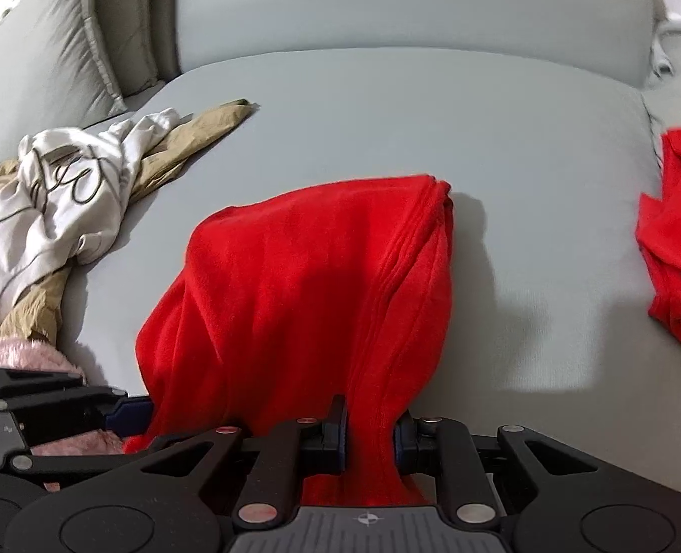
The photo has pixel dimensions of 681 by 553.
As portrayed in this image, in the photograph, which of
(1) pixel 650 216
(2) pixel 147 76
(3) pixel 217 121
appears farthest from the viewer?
(2) pixel 147 76

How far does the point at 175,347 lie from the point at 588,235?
0.27 m

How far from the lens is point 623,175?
264 mm

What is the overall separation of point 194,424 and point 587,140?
1.312 feet

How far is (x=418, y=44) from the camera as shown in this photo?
0.49 m

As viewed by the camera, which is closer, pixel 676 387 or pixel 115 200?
pixel 676 387

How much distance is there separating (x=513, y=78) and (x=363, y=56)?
217mm

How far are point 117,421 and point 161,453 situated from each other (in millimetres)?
93

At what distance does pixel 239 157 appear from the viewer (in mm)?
365

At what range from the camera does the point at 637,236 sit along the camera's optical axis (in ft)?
0.69

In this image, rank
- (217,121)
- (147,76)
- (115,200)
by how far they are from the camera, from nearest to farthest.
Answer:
(115,200) < (217,121) < (147,76)

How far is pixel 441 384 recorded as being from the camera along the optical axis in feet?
0.61

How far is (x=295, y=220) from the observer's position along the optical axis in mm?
173

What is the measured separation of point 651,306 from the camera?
18.4 centimetres

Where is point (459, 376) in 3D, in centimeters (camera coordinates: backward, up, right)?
(-18.8, -5.4, 6.4)

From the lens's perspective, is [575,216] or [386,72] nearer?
[575,216]

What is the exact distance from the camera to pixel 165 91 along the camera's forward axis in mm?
589

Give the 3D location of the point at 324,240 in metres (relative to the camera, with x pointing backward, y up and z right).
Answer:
(-0.161, 0.016, -0.007)

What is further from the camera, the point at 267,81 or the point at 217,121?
the point at 267,81

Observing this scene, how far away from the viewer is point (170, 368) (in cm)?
13.7

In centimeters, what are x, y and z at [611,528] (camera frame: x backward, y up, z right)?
(-3.8, -4.1, 4.4)

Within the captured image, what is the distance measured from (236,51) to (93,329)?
0.59m

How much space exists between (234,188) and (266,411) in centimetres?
24.4
